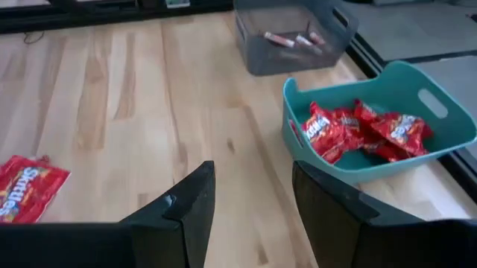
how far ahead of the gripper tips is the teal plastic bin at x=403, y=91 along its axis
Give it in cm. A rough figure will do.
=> Still 25 cm.
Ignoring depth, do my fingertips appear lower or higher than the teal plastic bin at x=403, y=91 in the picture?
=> The fingertips are lower in the picture.
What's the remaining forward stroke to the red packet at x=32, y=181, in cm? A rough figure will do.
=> Around 15 cm to go.
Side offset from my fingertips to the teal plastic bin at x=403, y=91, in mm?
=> Close to 228 mm right.
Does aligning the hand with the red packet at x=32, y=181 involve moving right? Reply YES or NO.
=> NO
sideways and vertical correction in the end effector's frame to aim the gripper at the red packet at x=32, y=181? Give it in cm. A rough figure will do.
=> It's 26 cm left and 10 cm down.
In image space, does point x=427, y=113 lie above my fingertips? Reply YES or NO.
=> YES.
